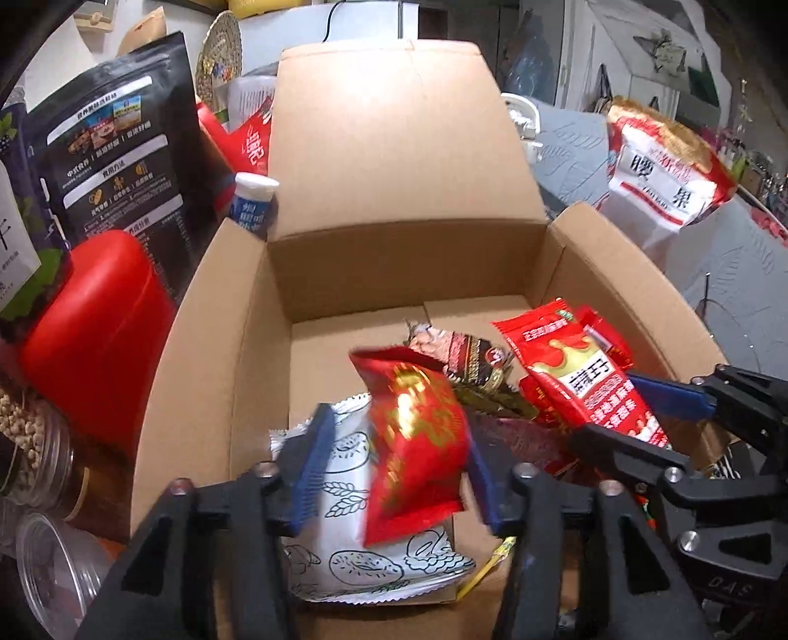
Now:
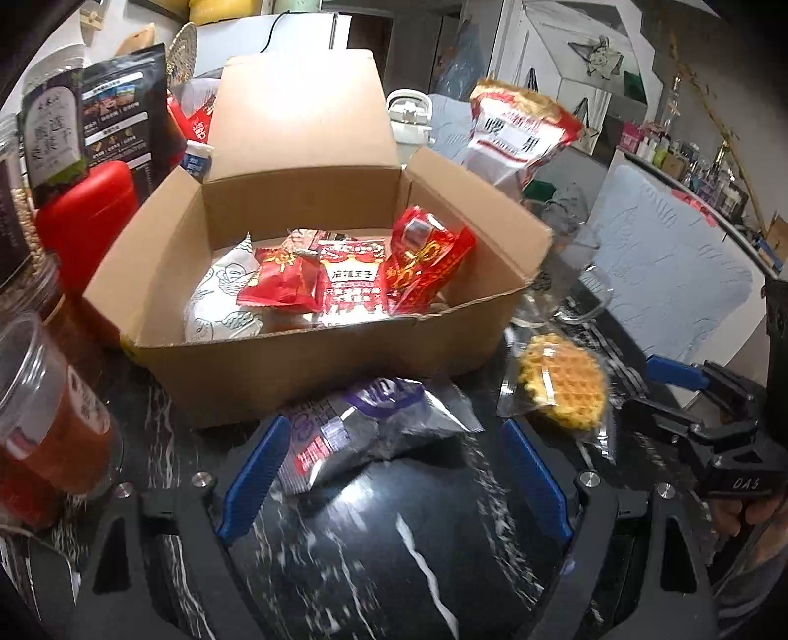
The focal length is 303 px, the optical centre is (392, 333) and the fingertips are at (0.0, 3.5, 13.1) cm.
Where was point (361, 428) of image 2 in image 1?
out of view
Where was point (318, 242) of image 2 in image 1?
[458, 355]
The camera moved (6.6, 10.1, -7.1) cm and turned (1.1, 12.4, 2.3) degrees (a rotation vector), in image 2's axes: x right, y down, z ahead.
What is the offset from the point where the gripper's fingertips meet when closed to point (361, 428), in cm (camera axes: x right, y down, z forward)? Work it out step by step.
In image 1: out of view, so can't triangulate
Depth by eye ≈ 15.6 cm
Right of the camera ≈ -1.6 cm
Down from the camera ≈ 5.1 cm
From the fingertips = (right, down, depth) - fingertips = (-1.6, 5.1, 15.6) - (0.0, 3.5, 13.1) = (-1.6, 1.6, 2.5) cm
If I closed now, would that point be between the fingertips? no
